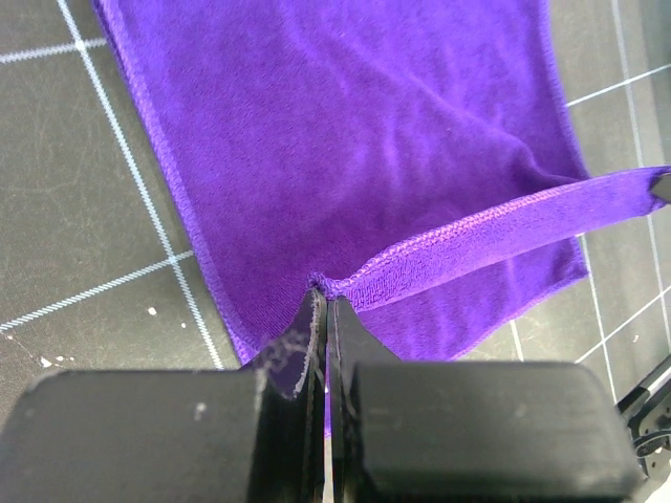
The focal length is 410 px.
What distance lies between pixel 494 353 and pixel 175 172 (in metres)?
0.261

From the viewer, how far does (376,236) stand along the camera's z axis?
0.258 meters

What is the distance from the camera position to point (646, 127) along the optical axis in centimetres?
39.4

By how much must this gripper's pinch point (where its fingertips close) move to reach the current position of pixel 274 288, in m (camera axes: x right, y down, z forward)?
(-0.032, 0.001, 0.082)

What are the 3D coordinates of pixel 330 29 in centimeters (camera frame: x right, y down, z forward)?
(-0.3, -13.3, 24.4)

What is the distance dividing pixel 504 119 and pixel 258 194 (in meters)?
0.200

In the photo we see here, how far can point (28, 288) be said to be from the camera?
18.5cm

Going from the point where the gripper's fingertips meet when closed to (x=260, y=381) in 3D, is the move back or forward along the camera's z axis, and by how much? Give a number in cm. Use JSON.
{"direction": "back", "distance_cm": 11.4}

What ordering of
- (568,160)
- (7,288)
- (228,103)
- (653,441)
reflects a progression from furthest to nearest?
(653,441)
(568,160)
(228,103)
(7,288)

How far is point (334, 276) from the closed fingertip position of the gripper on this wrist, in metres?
0.096

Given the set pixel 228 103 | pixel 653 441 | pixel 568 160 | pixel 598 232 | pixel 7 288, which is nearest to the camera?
pixel 7 288

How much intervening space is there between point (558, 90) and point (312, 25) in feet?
0.711

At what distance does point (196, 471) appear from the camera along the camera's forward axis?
29mm

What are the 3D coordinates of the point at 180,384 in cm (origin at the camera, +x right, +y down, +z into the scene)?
(-1.3, 1.1, 3.3)

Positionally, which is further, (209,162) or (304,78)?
(304,78)

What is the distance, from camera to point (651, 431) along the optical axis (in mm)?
410

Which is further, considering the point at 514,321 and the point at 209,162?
the point at 514,321

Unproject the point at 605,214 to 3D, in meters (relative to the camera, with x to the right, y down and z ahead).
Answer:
(0.163, -0.024, 0.246)

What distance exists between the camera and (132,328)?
20.5cm

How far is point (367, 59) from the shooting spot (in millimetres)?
255

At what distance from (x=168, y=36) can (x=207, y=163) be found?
0.214ft

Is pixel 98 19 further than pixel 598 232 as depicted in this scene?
No

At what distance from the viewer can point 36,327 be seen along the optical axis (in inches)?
7.35

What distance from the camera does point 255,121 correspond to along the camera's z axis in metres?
0.226

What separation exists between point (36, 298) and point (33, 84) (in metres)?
0.096

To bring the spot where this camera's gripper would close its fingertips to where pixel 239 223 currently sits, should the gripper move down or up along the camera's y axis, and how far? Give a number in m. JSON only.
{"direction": "up", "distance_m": 0.034}

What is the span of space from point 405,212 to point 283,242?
84mm
